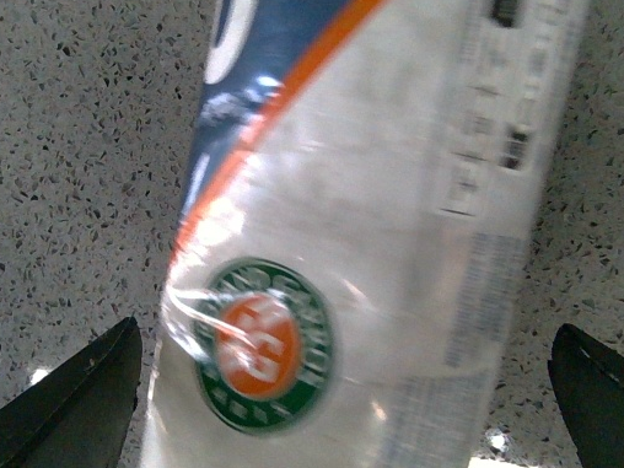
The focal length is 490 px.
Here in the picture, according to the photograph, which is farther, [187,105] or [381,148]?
[187,105]

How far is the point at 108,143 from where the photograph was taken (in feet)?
0.487

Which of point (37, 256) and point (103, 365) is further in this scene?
point (37, 256)

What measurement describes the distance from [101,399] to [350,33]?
7.4cm

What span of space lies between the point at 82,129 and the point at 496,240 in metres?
0.126

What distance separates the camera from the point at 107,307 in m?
0.155

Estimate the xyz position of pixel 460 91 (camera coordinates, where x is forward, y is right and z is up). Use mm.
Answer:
(79, 24, 23)

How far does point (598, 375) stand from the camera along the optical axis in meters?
0.087

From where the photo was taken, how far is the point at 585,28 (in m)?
0.137

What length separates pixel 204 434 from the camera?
86 mm

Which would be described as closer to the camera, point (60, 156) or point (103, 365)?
point (103, 365)

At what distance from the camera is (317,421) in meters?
0.083

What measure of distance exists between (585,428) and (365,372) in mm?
44

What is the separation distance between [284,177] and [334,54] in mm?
22

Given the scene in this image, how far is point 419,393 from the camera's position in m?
0.083

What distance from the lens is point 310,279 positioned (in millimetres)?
81

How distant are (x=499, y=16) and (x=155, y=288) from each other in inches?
4.76

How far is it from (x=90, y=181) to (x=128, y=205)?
14 millimetres

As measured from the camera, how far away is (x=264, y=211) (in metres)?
0.082

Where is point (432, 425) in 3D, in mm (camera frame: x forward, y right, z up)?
(84, 20, -32)

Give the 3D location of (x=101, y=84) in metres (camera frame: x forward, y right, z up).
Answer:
(0.147, -0.064, 0.046)
